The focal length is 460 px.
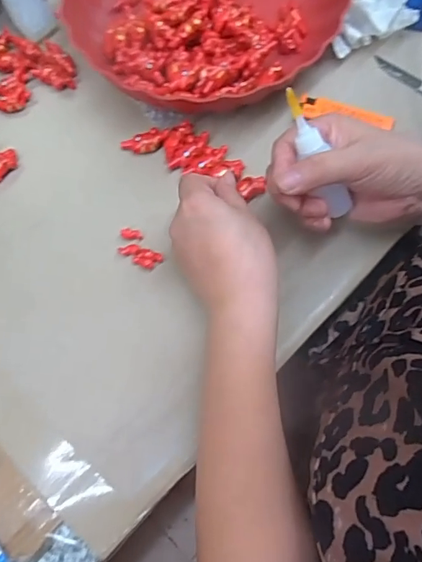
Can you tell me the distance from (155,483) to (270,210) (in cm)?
22.7

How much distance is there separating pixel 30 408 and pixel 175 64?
0.309 m

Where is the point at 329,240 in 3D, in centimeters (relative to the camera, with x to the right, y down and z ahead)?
(9.3, -3.2, 37.7)

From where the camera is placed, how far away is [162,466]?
0.320 meters

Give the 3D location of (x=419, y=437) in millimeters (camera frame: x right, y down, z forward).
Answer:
(93, 71, 214)

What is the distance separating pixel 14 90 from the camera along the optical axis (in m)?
0.418

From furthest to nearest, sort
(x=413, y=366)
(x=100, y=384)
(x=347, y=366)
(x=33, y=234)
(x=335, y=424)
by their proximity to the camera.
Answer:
(x=33, y=234) > (x=100, y=384) > (x=347, y=366) > (x=335, y=424) > (x=413, y=366)

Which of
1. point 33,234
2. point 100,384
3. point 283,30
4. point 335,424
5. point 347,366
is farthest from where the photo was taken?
point 283,30

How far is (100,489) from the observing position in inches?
12.20

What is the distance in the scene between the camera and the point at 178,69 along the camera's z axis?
1.301 ft

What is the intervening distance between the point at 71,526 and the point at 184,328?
0.529 feet

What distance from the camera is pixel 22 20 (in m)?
0.435

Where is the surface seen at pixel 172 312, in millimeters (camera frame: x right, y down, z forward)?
(-31, 25, 357)

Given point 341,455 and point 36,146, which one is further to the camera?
point 36,146

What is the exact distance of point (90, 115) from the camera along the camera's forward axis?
0.429 meters

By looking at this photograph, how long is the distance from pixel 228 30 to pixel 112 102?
0.408 ft

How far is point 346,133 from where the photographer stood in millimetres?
326

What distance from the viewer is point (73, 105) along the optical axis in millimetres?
432

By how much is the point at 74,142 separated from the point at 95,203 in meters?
0.065

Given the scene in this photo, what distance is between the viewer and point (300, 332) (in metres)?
0.364

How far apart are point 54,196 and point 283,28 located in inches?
10.13

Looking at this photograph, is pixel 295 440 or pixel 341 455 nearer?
pixel 341 455

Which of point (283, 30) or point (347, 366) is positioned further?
point (283, 30)
